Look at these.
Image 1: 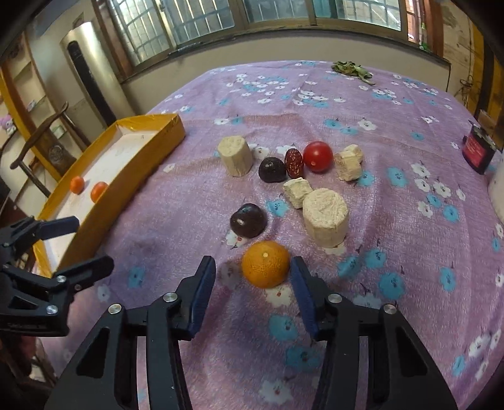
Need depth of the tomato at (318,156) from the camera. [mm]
162 millimeters

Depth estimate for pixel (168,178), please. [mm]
227 millimeters

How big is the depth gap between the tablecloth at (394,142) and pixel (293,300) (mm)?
66 millimeters

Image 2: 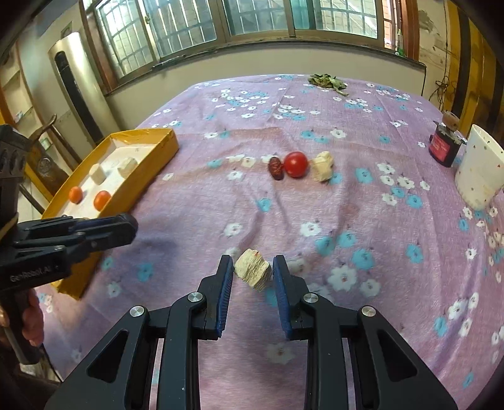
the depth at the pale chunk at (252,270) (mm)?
114 millimeters

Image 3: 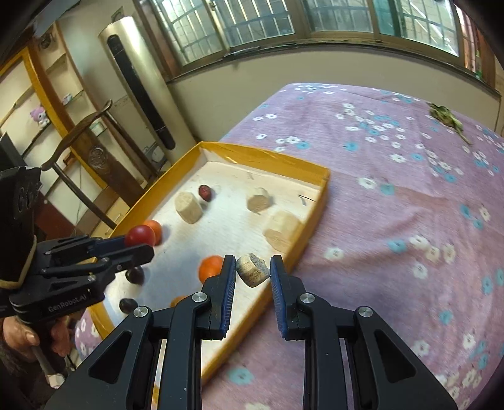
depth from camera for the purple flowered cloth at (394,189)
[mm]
202 millimeters

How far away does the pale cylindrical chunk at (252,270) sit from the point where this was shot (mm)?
114 millimeters

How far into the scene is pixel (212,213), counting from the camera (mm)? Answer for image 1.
179 millimeters

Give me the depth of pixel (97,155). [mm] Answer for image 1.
319 millimeters

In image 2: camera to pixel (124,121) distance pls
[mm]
1583 millimeters

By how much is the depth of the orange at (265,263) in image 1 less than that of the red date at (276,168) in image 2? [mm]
102 millimeters

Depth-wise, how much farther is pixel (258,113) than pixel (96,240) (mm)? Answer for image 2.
248 millimeters

